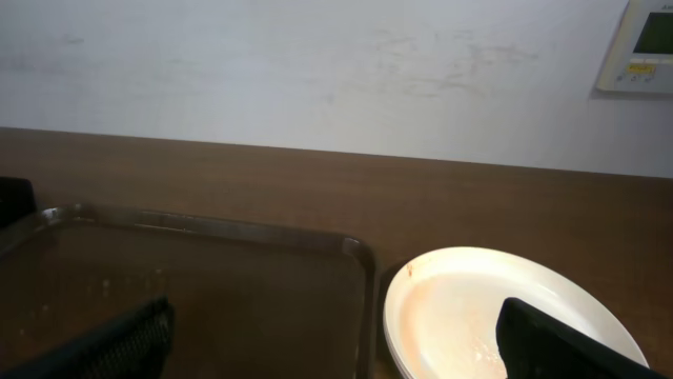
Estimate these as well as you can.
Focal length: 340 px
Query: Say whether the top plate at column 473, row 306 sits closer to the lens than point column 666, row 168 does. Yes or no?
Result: yes
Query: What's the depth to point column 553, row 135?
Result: ~57.5 centimeters
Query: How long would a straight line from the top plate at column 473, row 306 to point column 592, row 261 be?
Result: ~18.1 centimeters
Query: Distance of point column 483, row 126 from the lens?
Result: ~58.3 centimeters
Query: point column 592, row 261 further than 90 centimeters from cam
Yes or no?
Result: no
